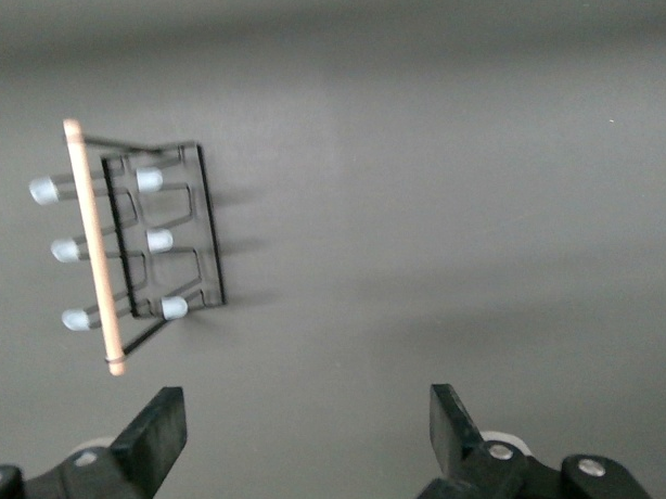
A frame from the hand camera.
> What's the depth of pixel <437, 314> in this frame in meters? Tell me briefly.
It's 0.603 meters away.
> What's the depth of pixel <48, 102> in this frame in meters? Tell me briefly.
It's 0.557 meters away.
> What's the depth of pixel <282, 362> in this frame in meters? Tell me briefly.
It's 0.614 meters away.
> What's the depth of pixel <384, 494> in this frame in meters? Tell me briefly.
It's 0.646 meters away.
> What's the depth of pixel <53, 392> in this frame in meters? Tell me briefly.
It's 0.619 meters away.
